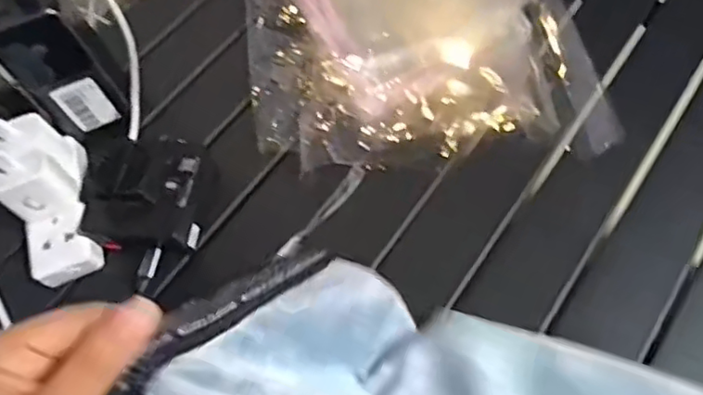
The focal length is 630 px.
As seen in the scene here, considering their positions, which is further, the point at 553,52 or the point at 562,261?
the point at 553,52

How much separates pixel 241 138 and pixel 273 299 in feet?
0.705

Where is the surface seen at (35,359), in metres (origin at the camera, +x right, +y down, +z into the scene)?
(-0.114, 0.058, 0.245)

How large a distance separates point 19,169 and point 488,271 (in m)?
0.326

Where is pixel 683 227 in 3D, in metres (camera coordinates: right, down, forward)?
(0.229, 0.021, 0.419)

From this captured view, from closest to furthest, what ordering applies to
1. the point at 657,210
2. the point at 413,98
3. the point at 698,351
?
the point at 698,351 < the point at 657,210 < the point at 413,98

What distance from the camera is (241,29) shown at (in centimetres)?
56.0

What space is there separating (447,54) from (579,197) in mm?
157

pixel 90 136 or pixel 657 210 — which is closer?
pixel 657 210

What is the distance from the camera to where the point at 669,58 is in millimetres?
484

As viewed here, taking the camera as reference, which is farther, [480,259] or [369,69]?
[369,69]

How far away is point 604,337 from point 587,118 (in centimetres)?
16.7

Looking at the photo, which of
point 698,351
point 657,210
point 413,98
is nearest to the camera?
point 698,351

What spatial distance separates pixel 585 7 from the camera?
51.4 centimetres

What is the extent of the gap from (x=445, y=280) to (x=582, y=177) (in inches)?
5.00

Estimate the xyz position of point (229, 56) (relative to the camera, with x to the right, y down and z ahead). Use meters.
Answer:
(-0.106, -0.124, 0.552)

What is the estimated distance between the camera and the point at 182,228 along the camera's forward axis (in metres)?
0.453

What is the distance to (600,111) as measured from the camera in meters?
0.468

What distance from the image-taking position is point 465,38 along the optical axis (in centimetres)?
50.6

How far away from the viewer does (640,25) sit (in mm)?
503

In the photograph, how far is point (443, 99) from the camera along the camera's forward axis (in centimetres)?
48.6

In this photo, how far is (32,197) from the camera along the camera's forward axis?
0.458 meters

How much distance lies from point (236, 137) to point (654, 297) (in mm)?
330
